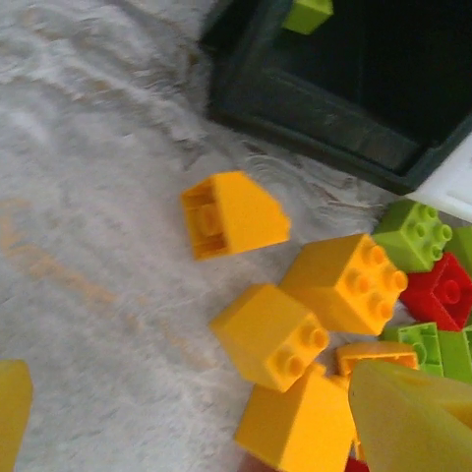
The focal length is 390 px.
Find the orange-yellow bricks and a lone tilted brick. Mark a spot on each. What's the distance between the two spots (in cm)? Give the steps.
Orange-yellow bricks: at (268, 334), depth ≈ 15.5 cm
Lone tilted brick: at (234, 211), depth ≈ 14.8 cm
Gap in the image plane ≈ 5.1 cm
Depth gap = 15.5 - 14.8 = 0.7 cm
Straight-line distance = √(gap in the image plane² + depth gap²) = √(5.1² + 0.7²) = 5.1 cm
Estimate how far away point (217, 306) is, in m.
0.17
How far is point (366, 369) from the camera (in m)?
0.09
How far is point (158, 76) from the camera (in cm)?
17.9
